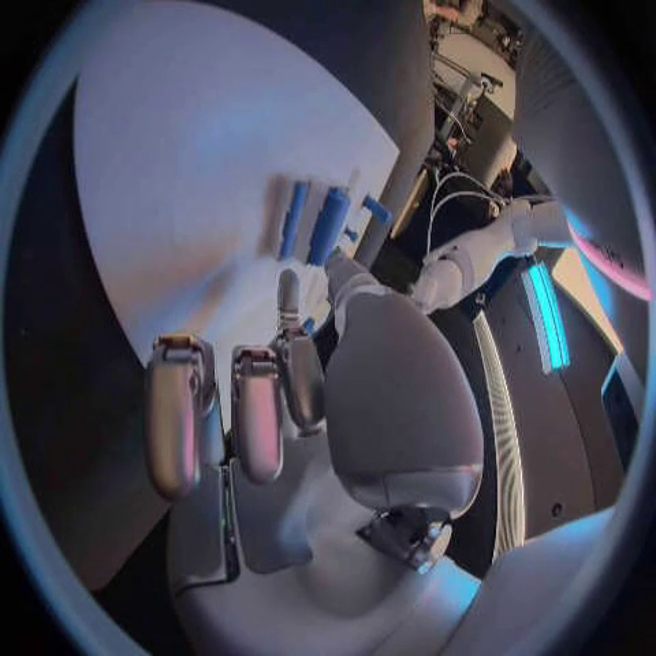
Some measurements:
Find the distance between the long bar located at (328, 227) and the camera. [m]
0.150 m

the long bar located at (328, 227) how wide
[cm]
2.4 cm

